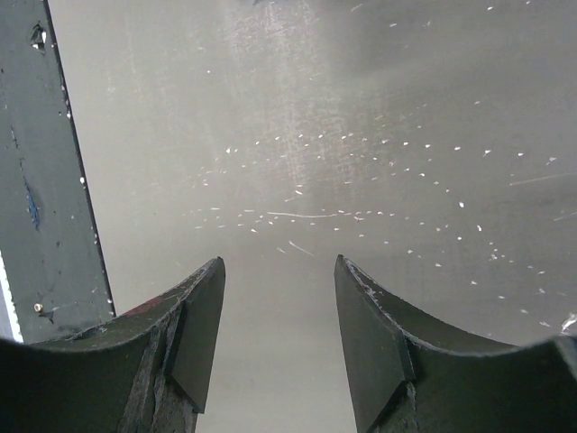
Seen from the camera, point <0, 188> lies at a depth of 12.3 inches.
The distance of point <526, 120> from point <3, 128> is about 15.4 inches.
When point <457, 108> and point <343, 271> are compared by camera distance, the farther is point <457, 108>.
